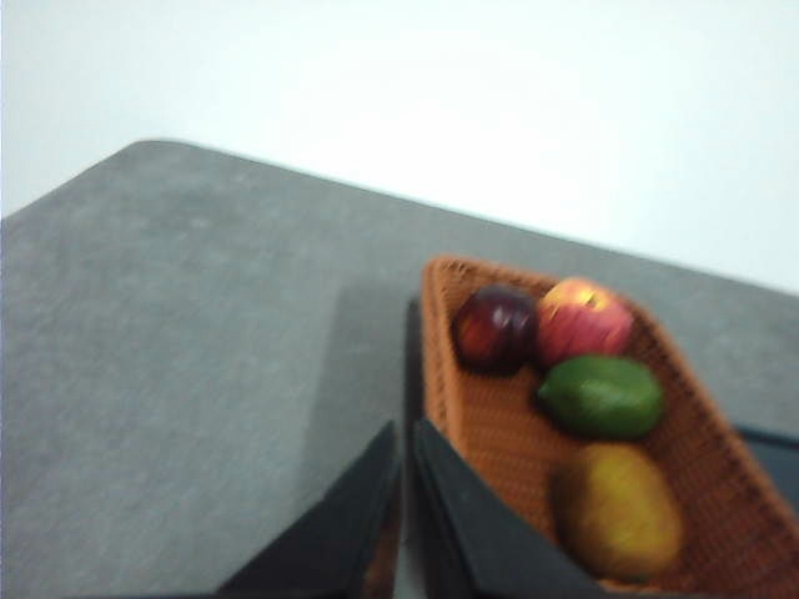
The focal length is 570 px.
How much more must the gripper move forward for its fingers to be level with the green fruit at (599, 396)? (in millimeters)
approx. 215 millimeters
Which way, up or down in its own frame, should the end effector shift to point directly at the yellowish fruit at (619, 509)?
down
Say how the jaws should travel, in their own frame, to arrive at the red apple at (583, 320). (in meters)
0.123 meters right; 0.084 meters down; 0.269 meters forward
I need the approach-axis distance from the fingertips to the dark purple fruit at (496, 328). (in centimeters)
approx. 25.8 centimeters
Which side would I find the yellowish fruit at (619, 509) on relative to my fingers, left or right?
right
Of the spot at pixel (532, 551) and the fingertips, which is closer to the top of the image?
the fingertips
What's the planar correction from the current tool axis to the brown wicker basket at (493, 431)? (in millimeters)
54 millimeters right; 140 millimeters down
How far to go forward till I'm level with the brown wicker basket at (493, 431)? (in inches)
approx. 8.4 inches
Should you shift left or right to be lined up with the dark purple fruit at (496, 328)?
right
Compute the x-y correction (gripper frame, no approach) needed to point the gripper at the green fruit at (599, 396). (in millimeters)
121 millimeters right; 114 millimeters down
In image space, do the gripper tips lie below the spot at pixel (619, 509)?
no
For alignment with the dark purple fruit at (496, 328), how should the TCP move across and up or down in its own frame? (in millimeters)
60 millimeters right; 86 millimeters down
